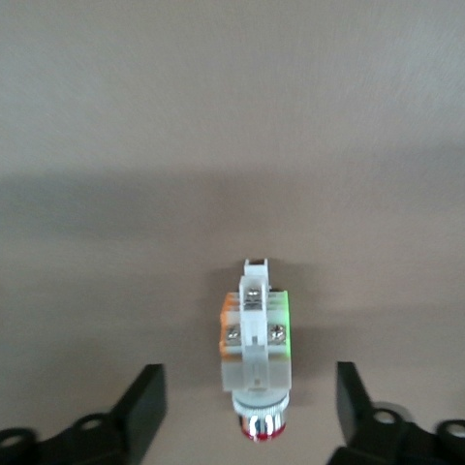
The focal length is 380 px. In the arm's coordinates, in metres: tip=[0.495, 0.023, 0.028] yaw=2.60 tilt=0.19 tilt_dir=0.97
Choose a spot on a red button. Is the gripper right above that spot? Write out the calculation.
Red button: at (259, 339)
Going straight down, the gripper lands at: (251, 378)
Gap right in the picture ≈ 0.004 m
Gap up in the picture ≈ 0.021 m
Picture right, in the arm's axes = (cos(yaw), sin(yaw)) = (cos(2.60), sin(2.60)) = (-0.857, 0.516)
Picture up, in the arm's axes = (-sin(yaw), cos(yaw)) = (-0.516, -0.857)
Move = gap right × picture right + gap up × picture up = 0.004 × (-0.857, 0.516) + 0.021 × (-0.516, -0.857) = (-0.014, -0.016) m
New position = tip + move = (0.495, 0.023) + (-0.014, -0.016) = (0.481, 0.007) m
Distance to move = √((-0.014)² + (-0.016)²) = 0.021 m
Lined up (within 0.02 m)? 0.021 ≥ 0.02, so no
